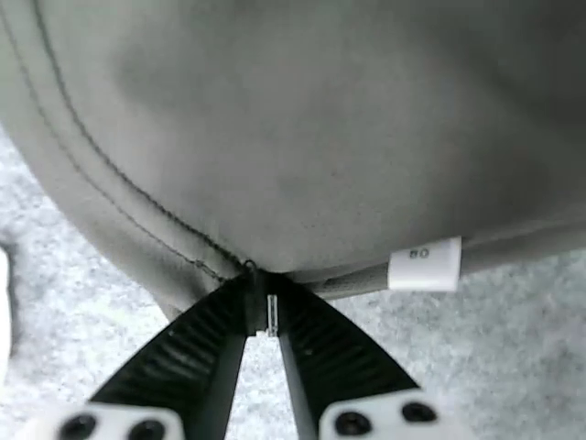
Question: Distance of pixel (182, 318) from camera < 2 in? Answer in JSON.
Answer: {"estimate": false}

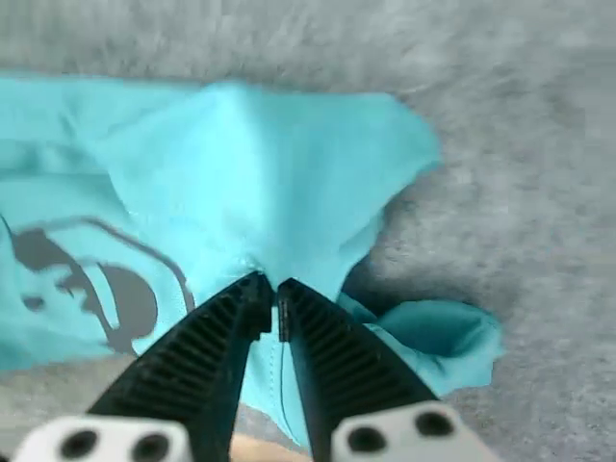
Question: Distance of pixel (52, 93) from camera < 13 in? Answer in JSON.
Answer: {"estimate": true}

